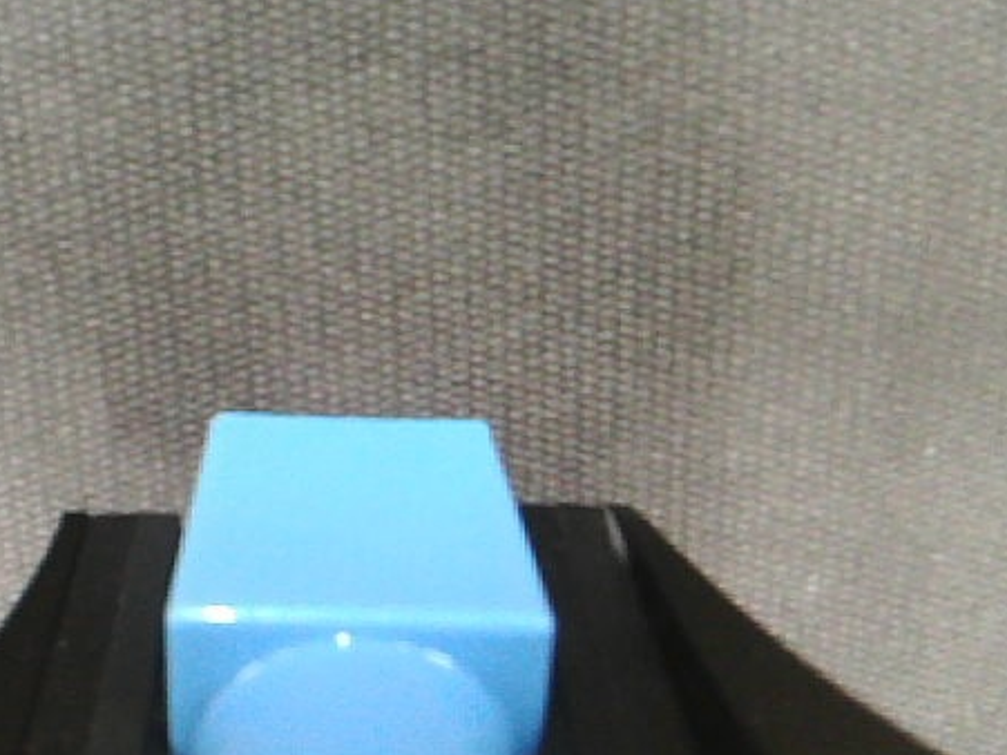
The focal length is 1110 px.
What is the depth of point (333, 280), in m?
0.150
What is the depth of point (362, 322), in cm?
15.1
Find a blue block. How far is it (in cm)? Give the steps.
Pixel: (358, 646)
Edges: (168, 639), (552, 639)
Apparent size = 552 - 168 = 384 px
Real size ≈ 2.7 cm
Depth = focal length * real size / apparent size = 1110 * 2.7 / 384 = 7.8 cm
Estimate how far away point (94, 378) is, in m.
0.156
